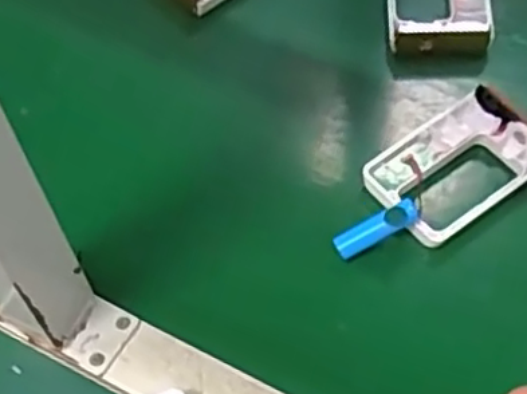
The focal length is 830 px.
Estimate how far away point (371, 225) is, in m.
0.464
